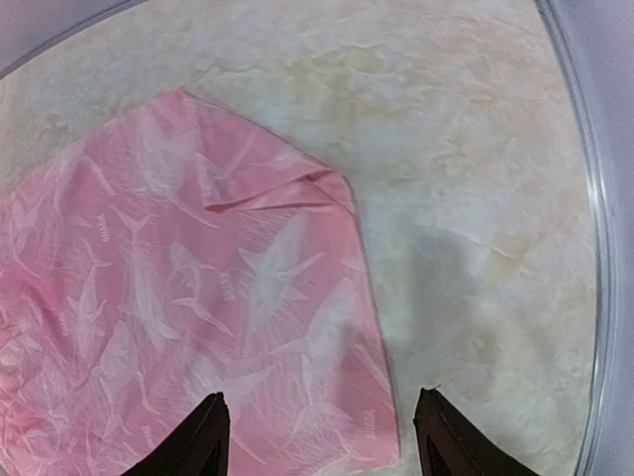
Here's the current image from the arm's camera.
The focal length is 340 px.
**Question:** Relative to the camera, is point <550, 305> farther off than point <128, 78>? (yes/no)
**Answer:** no

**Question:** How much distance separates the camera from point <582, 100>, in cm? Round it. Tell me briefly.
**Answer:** Its depth is about 23 cm.

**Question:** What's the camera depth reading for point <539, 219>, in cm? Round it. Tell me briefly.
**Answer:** 23 cm from the camera.

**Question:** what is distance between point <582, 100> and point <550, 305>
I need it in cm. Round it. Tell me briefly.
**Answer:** Roughly 19 cm in a straight line.

